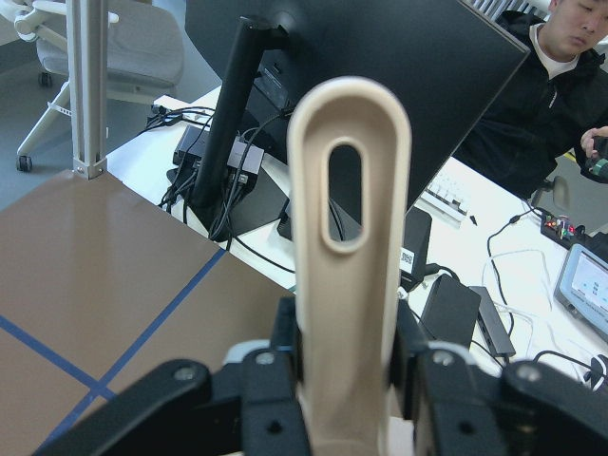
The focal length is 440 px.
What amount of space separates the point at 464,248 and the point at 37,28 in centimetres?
123.5

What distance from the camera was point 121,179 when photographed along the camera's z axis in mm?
661

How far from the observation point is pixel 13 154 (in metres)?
1.587

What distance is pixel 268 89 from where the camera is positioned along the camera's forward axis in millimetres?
632

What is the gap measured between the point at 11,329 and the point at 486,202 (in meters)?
0.897

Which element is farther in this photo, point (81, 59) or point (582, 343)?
point (582, 343)

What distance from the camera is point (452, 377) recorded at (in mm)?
100

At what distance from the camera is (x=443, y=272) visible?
2.672 feet

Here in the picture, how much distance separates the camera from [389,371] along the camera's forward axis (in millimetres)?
141

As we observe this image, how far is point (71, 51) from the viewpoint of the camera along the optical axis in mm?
494

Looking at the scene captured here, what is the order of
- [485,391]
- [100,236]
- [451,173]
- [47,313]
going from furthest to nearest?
[451,173] > [100,236] > [47,313] > [485,391]

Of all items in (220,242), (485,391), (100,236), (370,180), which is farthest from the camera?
(220,242)

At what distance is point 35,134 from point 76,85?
123.2 centimetres

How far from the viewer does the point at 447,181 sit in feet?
3.184

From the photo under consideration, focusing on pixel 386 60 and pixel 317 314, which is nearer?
pixel 317 314

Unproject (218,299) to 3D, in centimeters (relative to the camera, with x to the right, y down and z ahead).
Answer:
(-11.8, 9.4, 56.8)

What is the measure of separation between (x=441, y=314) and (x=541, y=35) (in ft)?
2.918

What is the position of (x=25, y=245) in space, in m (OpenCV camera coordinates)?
(-0.336, 0.023, 0.519)

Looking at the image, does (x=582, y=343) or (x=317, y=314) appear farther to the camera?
(x=582, y=343)

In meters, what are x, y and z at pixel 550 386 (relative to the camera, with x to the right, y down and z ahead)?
(0.054, 0.036, 0.100)

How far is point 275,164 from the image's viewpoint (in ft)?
2.658

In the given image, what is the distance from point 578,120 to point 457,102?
39.33 inches

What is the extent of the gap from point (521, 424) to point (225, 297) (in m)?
0.500
